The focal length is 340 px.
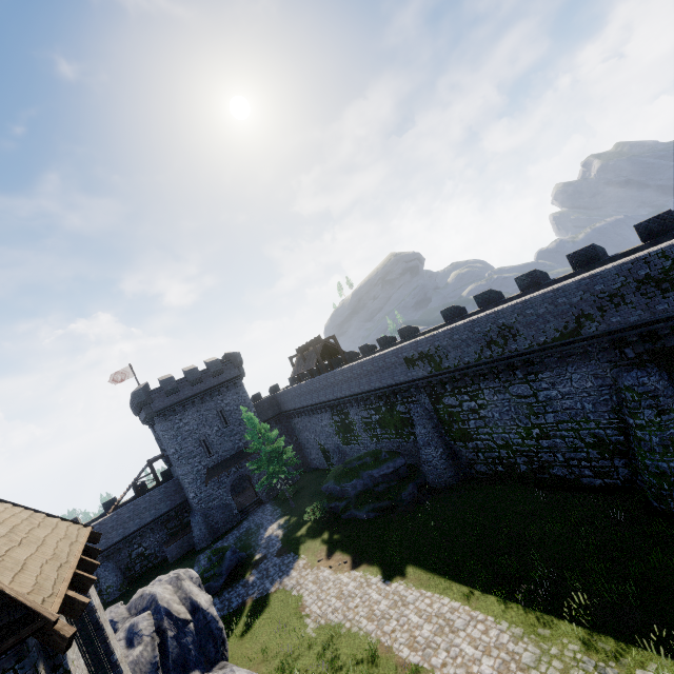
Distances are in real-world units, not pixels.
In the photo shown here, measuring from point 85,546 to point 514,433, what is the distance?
20.5 m

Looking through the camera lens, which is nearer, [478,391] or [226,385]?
[478,391]

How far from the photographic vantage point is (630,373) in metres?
14.4

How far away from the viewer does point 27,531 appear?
7.79m

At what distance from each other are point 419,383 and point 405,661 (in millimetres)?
15133

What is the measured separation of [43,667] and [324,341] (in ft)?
101

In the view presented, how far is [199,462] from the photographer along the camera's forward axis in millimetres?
35719

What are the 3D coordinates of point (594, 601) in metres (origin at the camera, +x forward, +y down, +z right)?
(11.71, 9.20, 8.95)

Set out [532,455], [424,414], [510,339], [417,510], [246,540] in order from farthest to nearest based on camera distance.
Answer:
[246,540] → [424,414] → [417,510] → [532,455] → [510,339]

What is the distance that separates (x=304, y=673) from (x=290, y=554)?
12.0m

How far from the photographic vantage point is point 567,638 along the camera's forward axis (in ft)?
36.3

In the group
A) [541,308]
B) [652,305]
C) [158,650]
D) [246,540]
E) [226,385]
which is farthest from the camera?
[226,385]

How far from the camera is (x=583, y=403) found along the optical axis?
16594mm

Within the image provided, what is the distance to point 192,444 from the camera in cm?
3581

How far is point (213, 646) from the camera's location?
1228 cm

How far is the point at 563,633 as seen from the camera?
11.3 m

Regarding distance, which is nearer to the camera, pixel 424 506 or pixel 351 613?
pixel 351 613

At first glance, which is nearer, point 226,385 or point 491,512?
point 491,512

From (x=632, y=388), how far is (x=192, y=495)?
36.9m

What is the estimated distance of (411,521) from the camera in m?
21.5

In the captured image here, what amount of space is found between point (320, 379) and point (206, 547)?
64.1ft

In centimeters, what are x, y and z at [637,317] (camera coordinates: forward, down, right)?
(1355, -78, 1209)

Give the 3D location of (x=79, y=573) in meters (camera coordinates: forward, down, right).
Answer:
(7.28, 5.11, -5.56)
